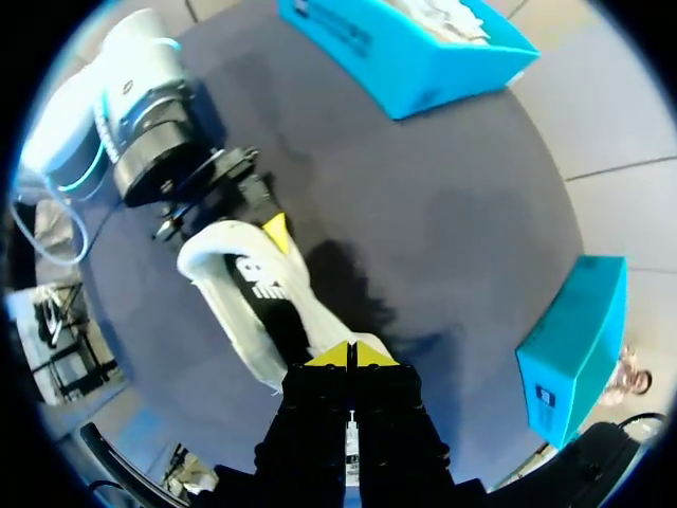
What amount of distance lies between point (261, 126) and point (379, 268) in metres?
0.232

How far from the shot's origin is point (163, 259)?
218mm

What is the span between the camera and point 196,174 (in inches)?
5.47

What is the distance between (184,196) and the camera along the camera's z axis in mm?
144

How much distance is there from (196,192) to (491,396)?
0.507 meters

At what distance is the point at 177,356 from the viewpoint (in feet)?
0.733

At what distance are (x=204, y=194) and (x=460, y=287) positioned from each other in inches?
12.15

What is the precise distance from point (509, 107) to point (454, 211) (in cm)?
29.4

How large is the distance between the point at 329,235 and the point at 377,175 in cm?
9.1

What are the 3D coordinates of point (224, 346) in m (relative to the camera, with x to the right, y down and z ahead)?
(-0.163, 0.109, 0.234)

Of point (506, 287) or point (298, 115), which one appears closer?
point (298, 115)

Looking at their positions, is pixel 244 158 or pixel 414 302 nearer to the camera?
pixel 244 158

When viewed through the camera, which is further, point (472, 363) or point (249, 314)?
point (472, 363)

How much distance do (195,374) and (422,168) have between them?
1.380 ft

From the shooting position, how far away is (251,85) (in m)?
0.222

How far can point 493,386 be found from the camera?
28.7cm

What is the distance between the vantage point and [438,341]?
26.8 cm

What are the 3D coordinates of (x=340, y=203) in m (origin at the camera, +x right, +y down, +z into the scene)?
(-0.015, -0.064, 0.246)

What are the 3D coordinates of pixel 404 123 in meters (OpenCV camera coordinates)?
(0.068, -0.183, 0.252)

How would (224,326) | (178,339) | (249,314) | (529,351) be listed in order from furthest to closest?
(529,351)
(178,339)
(249,314)
(224,326)

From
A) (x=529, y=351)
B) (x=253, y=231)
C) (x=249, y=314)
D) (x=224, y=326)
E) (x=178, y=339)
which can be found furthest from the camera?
(x=529, y=351)

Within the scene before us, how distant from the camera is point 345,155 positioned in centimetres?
24.4

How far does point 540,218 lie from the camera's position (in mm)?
288
